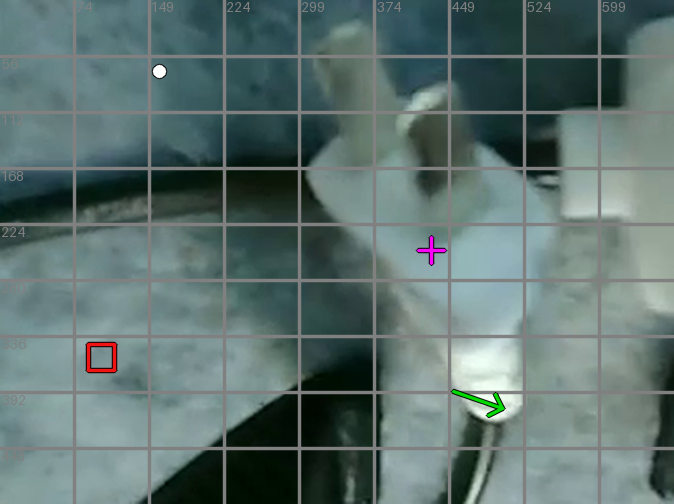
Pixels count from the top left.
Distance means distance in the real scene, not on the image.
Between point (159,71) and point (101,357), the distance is 3.8cm.
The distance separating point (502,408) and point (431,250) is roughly 3.0cm.
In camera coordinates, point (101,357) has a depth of 12.1cm.
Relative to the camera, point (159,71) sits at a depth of 10.3cm.
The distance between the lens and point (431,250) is 9.4cm.
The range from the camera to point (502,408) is 11.4cm.
